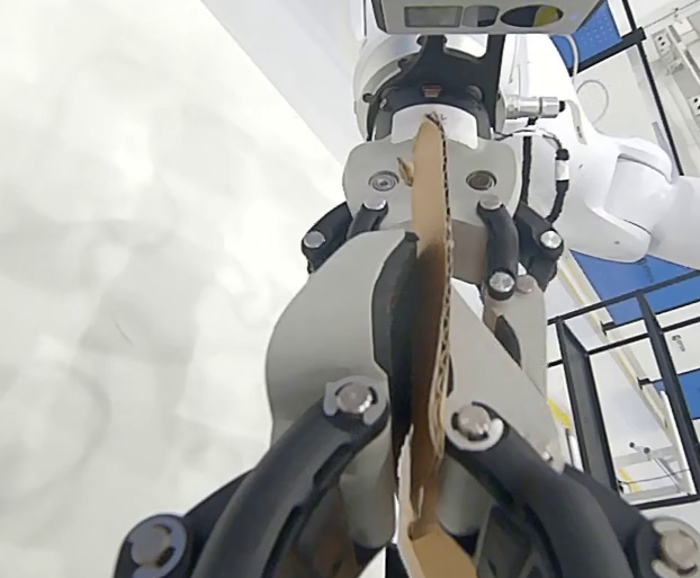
is the spot at (499, 447) further away than 0.2 meters from cam
no

What depth would a depth sensor at the camera report for the spot at (618, 327)?
~3.535 meters

which is deeper the spot at (642, 370) or the spot at (534, 355)
the spot at (642, 370)

What's the spatial distance between the spot at (600, 509) and the spot at (642, 370)?
~4.935 meters

I'm trying to tell which is farther from the camera, the spot at (502, 82) or the spot at (600, 509).
the spot at (502, 82)

